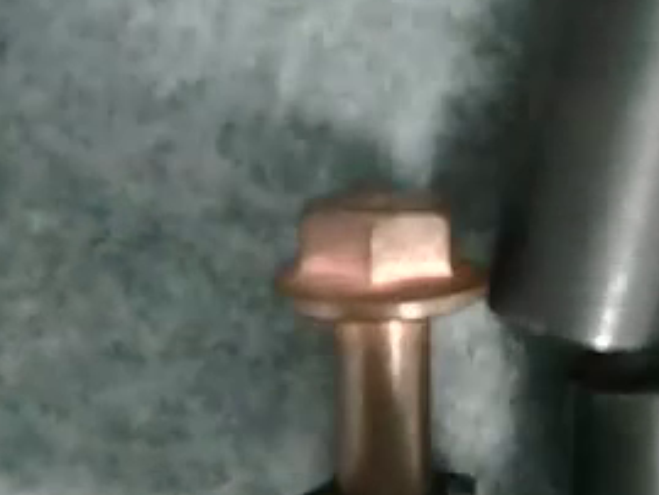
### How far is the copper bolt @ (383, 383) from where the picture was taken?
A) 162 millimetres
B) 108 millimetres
B

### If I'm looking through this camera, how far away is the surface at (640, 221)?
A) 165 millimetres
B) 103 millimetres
B

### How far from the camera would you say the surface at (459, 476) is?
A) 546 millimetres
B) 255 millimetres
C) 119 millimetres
C

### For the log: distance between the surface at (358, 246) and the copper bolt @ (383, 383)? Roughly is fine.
15 millimetres.

